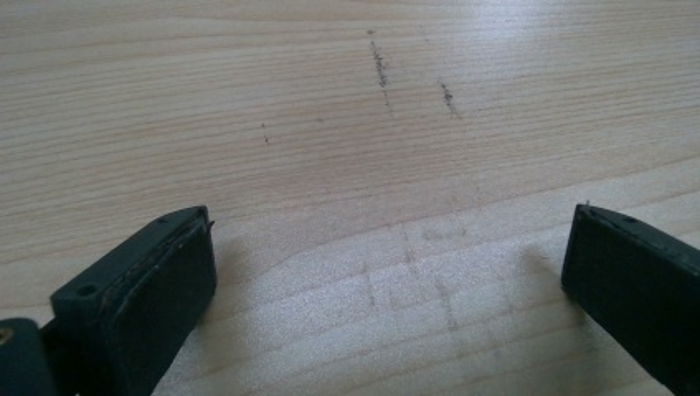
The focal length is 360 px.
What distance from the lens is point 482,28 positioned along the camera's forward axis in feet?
0.461

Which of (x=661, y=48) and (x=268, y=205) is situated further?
(x=661, y=48)

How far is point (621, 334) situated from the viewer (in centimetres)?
7.1

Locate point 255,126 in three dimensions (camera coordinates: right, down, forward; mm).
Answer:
(-32, -24, 121)

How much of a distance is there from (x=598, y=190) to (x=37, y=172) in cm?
17.8

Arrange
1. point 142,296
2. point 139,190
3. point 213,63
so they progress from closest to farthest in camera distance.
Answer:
1. point 142,296
2. point 139,190
3. point 213,63

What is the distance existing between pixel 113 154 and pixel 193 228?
64mm

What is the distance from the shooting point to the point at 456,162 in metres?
0.114

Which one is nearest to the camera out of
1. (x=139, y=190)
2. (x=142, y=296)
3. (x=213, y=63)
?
(x=142, y=296)

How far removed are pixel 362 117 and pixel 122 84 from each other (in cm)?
8.9

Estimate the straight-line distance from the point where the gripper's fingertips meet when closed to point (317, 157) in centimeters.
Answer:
2.9

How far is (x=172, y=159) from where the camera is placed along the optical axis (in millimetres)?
116

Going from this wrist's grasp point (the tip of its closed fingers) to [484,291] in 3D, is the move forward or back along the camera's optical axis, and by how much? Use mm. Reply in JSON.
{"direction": "back", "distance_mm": 17}

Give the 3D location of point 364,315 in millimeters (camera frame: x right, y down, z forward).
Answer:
(4, 31, 94)

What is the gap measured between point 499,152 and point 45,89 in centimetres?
16.2

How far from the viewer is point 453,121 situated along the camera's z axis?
12.1 centimetres

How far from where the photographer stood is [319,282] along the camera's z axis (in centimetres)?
9.8

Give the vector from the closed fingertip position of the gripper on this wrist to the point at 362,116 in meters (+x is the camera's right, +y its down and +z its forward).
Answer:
(-0.005, -0.035, 0.009)

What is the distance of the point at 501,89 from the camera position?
127 mm

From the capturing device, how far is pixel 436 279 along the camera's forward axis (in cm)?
9.8

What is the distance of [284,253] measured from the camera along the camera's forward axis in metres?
0.102

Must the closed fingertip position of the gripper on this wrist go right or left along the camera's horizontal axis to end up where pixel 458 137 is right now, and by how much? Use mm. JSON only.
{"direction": "right", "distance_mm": 26}

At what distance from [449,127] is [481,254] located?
0.044 meters

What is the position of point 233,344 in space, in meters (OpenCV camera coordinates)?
(-0.030, 0.037, 0.091)

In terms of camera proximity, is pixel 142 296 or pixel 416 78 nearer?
pixel 142 296

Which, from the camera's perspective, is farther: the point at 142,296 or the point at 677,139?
the point at 677,139
